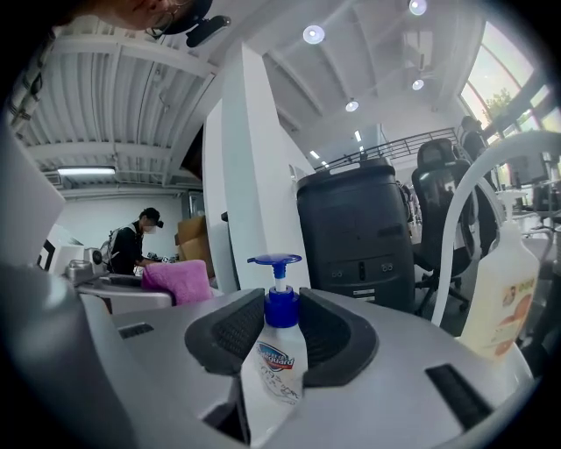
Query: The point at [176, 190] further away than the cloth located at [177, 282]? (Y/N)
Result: Y
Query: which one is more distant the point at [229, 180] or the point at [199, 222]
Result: the point at [199, 222]
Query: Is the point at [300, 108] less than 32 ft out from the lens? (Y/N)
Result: Y
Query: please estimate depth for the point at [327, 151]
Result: 18.0 ft
